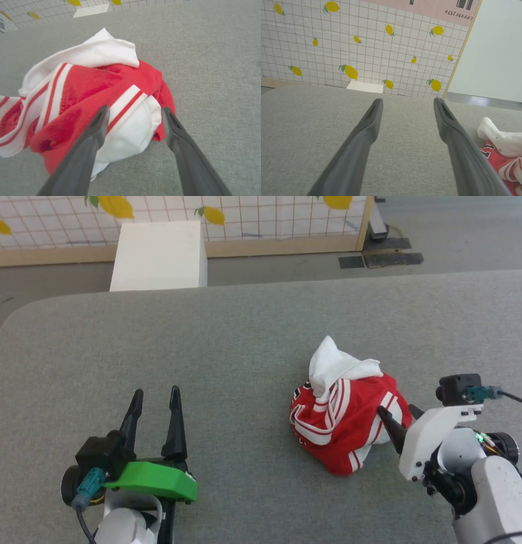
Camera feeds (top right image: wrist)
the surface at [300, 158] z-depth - 209 millimetres.
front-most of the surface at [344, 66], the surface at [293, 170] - The surface at [293, 170].
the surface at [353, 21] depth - 733 millimetres.
